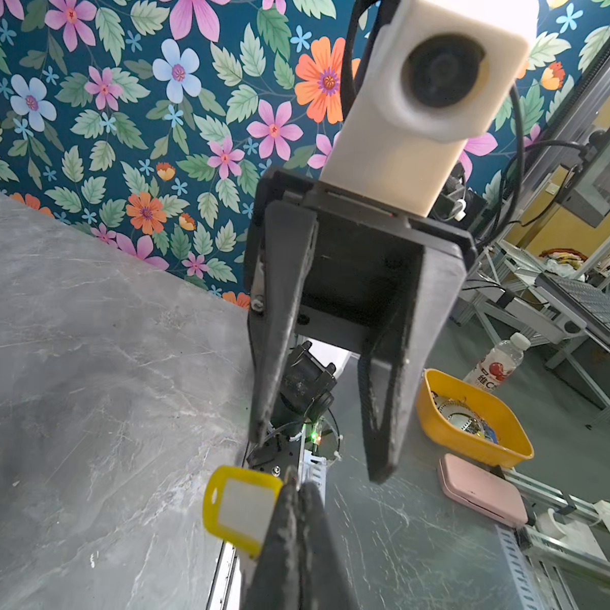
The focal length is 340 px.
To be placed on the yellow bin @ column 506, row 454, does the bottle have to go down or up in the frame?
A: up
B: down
B: down
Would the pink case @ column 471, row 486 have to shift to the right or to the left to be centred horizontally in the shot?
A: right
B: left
B: left
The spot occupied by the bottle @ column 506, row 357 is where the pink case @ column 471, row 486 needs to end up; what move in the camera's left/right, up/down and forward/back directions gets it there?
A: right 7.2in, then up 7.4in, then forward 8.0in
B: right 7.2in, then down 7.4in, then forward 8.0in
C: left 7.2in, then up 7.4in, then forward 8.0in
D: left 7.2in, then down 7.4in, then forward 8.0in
A: right 7.2in, then up 7.4in, then forward 8.0in
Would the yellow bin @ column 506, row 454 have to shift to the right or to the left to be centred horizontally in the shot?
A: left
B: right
A: left
